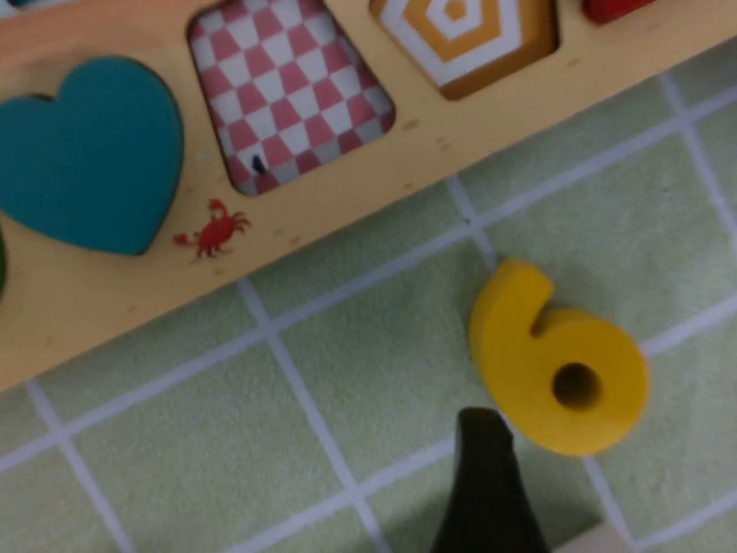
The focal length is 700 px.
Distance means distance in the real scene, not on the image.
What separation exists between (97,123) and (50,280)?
0.106 feet

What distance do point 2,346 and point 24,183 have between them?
0.034 m

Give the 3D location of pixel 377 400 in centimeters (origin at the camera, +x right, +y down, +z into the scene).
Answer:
(0.1, 2.8, 16.8)

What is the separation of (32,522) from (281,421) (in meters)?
0.062

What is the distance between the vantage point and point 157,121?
130mm

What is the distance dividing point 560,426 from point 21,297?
0.111 m

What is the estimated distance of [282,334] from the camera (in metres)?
0.166

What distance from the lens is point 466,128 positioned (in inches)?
5.46

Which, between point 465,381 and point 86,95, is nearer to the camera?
point 86,95

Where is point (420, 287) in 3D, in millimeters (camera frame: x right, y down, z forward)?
(12, 1, 164)

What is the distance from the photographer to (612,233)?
16.5 centimetres

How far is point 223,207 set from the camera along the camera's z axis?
5.42 inches

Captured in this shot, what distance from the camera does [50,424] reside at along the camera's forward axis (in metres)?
0.164

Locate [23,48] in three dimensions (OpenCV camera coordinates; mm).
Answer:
(-66, -44, 133)

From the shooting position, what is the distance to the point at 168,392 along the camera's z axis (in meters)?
0.164

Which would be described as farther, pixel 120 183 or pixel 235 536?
pixel 235 536

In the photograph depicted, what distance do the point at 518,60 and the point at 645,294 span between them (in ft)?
0.213

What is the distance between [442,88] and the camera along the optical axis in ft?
0.454

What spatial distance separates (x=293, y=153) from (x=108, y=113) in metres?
0.035

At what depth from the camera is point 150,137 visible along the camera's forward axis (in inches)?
5.13
